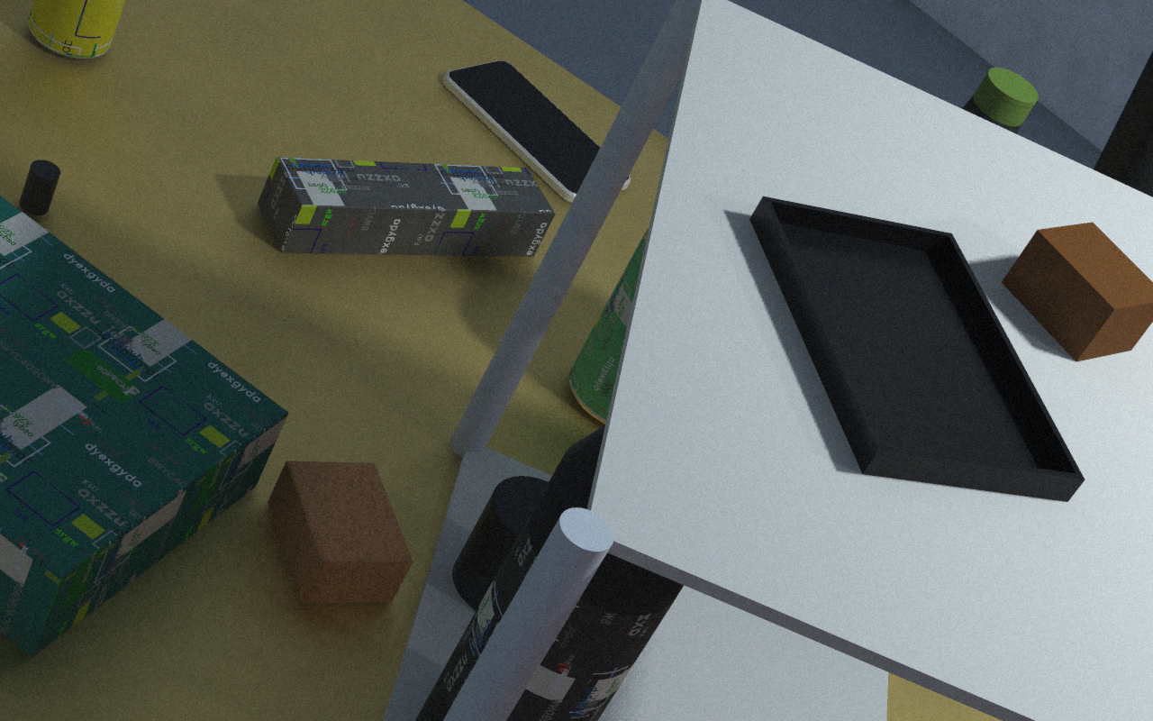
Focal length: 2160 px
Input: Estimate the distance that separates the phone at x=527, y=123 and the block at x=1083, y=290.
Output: roughly 0.65 m
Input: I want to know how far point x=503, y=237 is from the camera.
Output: I'd estimate 1.38 m.
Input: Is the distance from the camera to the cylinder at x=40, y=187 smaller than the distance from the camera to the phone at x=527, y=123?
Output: Yep
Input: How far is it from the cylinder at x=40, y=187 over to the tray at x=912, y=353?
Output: Looks like 0.57 m.
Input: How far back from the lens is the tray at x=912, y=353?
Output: Close to 0.88 m.
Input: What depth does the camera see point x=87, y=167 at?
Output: I'd say 1.29 m.
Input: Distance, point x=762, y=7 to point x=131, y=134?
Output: I get 2.72 m.
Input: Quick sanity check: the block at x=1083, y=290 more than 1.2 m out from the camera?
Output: Nope
